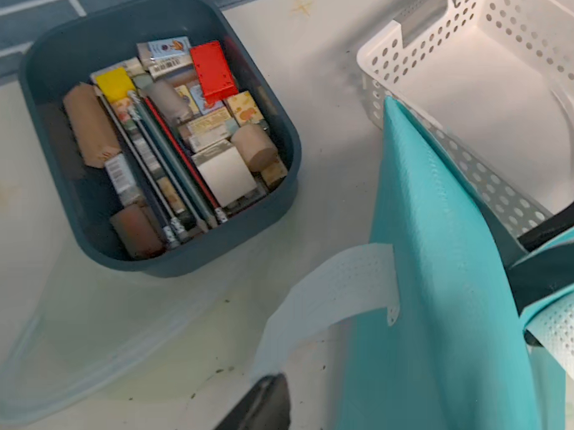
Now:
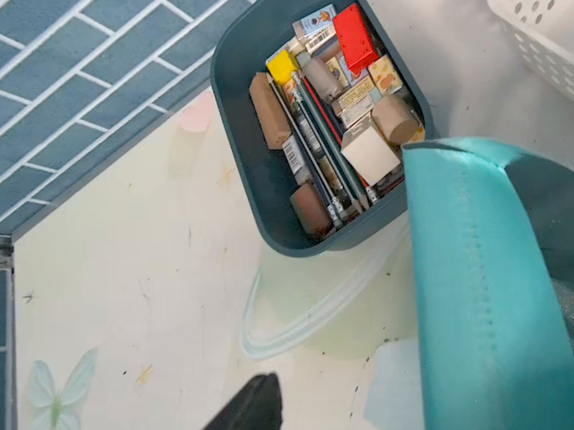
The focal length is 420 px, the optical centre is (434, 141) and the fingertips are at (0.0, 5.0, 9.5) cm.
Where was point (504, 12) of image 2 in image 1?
[370, 71]
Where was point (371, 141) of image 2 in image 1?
[230, 161]
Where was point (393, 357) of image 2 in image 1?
[228, 386]
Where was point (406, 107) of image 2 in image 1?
[268, 138]
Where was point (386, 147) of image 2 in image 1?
[246, 170]
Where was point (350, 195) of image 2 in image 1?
[195, 216]
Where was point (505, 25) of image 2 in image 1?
[365, 85]
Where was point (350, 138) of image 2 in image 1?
[202, 160]
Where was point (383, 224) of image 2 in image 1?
[229, 247]
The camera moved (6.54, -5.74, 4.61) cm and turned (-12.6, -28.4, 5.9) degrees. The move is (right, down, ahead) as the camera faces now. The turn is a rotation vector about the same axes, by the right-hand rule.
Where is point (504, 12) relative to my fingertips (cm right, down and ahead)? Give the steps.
Same point in image 1: (370, 71)
Lens distortion: small
Without the rotation = (370, 71) rotated by (12.6, 28.4, -5.9) degrees = (575, -41)
Parallax in x = 575 - 504 = 71 px
Pixels from centre = 575 - 434 = 141 px
Depth = (focal length · move right - pixels from centre · move ahead) / parallax = (420 · 6.54 - 141 · 4.61) / 71 = (2746.8 - 650.01) / 71 = 2096.79 / 71 = 29.5 cm
Right of the camera ≈ 5.0 cm
Down from the camera ≈ -8.5 cm
From the fingertips = (right, down, depth) - fingertips = (5.0, -8.5, 29.5) - (0.0, 5.0, 9.5) = (5.0, -13.5, 20.0) cm
Between the fingers? no
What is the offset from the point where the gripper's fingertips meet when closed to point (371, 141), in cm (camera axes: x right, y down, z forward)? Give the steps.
Same point in image 1: (230, 161)
Lens distortion: small
Without the rotation = (230, 161) rotated by (12.6, 28.4, -5.9) degrees = (450, 78)
Parallax in x = 450 - 371 = 79 px
Pixels from centre = 450 - 434 = 16 px
Depth = (focal length · move right - pixels from centre · move ahead) / parallax = (420 · 6.54 - 16 · 4.61) / 79 = (2746.8 - 73.76) / 79 = 2673.04 / 79 = 33.8 cm
Right of the camera = (x - centre x) · depth / focal length = (371 - 434) · 33.8 / 420 = -5.1 cm
Down from the camera = (y - centre y) · depth / focal length = (141 - 141) · 33.8 / 420 = 0.0 cm
From the fingertips = (right, down, depth) - fingertips = (-5.1, 0.0, 33.8) - (0.0, 5.0, 9.5) = (-5.1, -5.0, 24.3) cm
Between the fingers? no
